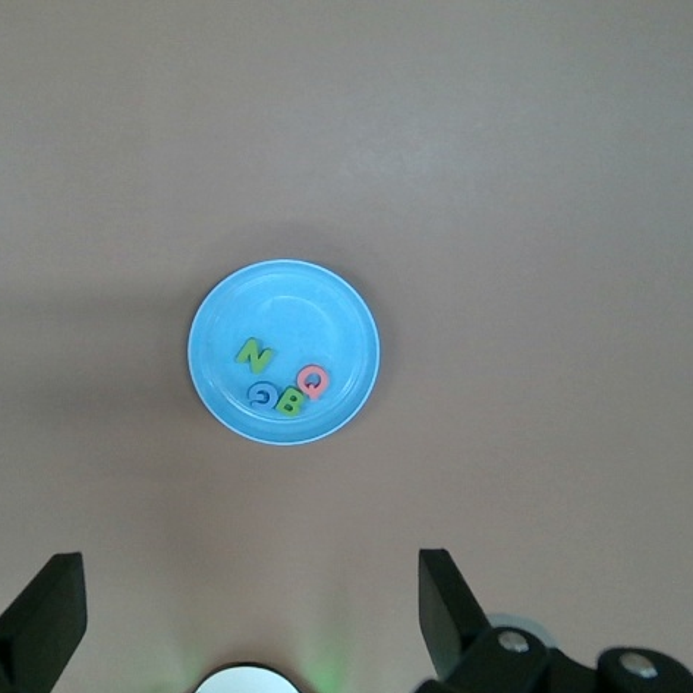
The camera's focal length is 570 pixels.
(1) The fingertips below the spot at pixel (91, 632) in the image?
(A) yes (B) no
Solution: B
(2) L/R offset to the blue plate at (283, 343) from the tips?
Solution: right 0.9cm
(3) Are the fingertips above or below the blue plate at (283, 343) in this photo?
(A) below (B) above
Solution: A
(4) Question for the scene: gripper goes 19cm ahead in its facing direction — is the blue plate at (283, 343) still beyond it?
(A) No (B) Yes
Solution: B
